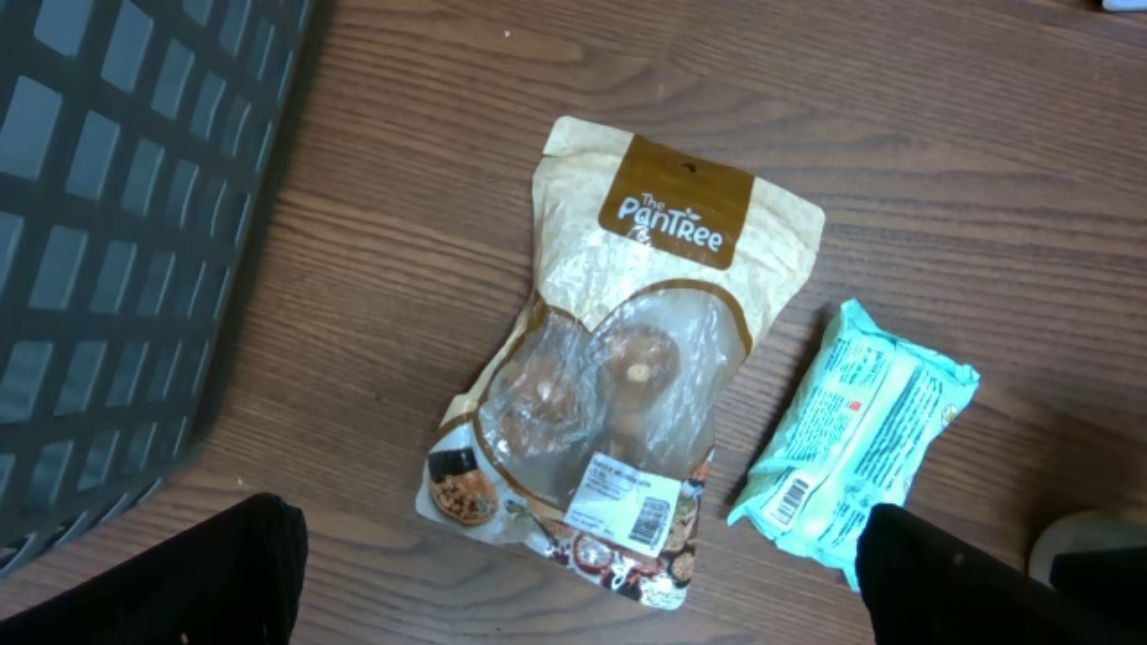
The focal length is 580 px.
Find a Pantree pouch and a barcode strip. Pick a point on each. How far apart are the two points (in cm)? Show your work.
Pantree pouch: at (674, 242), depth ≈ 28.4 cm
Barcode strip: at (655, 509), depth ≈ 27.6 cm
Difference across the image ≈ 12.8 cm
Depth difference = 28.4 - 27.6 = 0.8 cm
Straight-line distance = √(difference across the image² + depth difference²) = √(12.8² + 0.8²) = 12.8 cm
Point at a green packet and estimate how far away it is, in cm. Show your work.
Location: (886, 391)
Edges: (791, 550), (911, 343)
Apparent size = √((911 - 791)² + (550 - 343)²) = 239 px
Physical size ≈ 12.0 cm
Depth = focal length × physical size / apparent size = 580 × 12.0 / 239 = 29.1 cm
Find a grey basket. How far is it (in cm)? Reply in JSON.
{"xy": [153, 86], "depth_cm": 19.2}
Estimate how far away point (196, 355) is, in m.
0.265
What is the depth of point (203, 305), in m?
0.259
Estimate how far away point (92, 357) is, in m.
0.198
